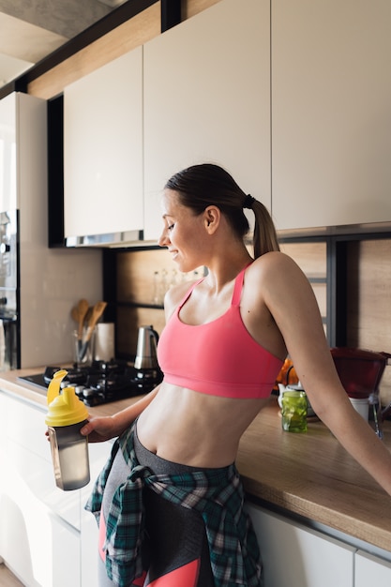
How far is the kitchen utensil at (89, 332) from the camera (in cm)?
259.2
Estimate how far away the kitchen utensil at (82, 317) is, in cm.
263.1
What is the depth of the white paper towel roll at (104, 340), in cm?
257.6
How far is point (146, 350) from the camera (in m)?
2.160
